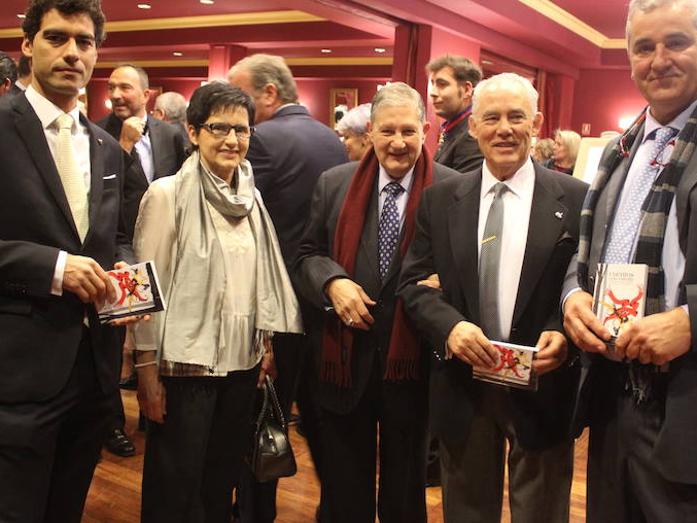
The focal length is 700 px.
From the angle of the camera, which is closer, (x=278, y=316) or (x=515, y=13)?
(x=278, y=316)

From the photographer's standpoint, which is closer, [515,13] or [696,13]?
[696,13]

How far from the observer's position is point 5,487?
169cm

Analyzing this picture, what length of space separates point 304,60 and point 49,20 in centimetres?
1242

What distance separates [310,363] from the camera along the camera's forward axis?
7.77 feet

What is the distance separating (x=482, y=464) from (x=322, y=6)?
5856mm

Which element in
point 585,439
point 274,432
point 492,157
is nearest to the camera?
point 492,157

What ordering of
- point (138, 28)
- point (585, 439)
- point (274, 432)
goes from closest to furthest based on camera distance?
point (274, 432), point (585, 439), point (138, 28)

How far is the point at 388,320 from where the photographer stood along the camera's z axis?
211 cm

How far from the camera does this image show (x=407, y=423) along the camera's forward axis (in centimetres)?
212

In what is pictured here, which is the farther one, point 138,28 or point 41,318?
point 138,28

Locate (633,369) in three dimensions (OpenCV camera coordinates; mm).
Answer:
(631, 238, 1530)

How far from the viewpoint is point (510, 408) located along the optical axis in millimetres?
1857

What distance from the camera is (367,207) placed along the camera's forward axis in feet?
7.13

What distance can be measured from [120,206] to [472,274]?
0.98 metres

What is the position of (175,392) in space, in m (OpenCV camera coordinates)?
(-0.49, 0.37, 2.02)

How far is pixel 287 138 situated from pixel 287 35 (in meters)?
7.93

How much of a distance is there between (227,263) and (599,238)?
40.8 inches

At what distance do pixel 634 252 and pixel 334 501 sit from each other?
1.23 m

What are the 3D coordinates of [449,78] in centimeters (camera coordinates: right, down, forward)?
(49, -88, 334)

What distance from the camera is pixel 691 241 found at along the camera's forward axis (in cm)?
142

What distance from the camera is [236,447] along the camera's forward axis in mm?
2183

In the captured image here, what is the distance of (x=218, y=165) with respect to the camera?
2.07 m
